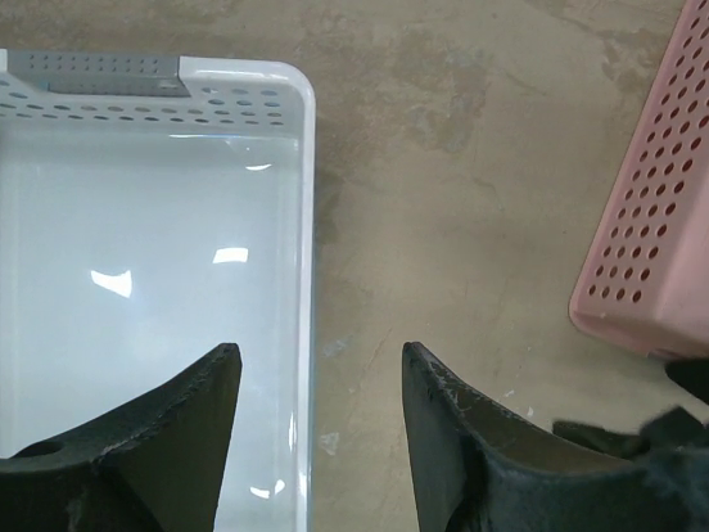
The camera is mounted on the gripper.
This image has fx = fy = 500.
[request] Where along the depth axis is pixel (536, 372), counting from the camera? (Unit: centimetres) Number only.
[reply] 37.4
[request] Tell me the distance from the camera to pixel (414, 152). (Unit: centimetres) Number only.
[reply] 36.4
[request] Identify whichever of pixel (305, 500) and pixel (278, 506) lies farther from the camera.
[reply] pixel (278, 506)
[request] What distance separates pixel (367, 368) from the camera? (Unit: centimetres) Number only.
[reply] 36.5
